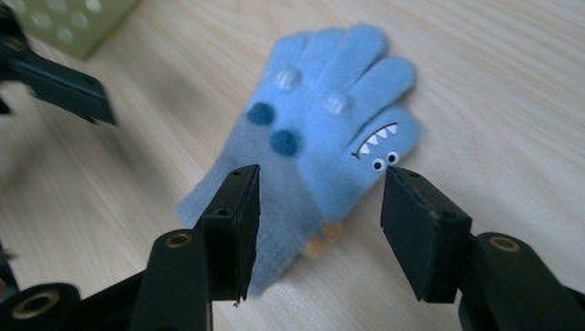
Say whether the spot at pixel 280,94 is located less than 4 in from the camera that shot this.
no
Say whether the spot at pixel 432,153 is located less than 10 in from the camera that shot this.
yes
Say whether the spot at pixel 94,193 is located less than 20 in from the camera that shot this.
yes
Say whether the spot at pixel 417,148 is located less than 9 in from the camera that shot this.
yes
Say whether the spot at pixel 21,53 is located less than 8 in from the camera that shot this.
yes
Say whether the spot at pixel 522,218 is located less than 9 in from the camera that shot this.
yes
Please compute the straight-line distance between the spot at pixel 94,193 and the spot at pixel 432,153.
approximately 8.3 in
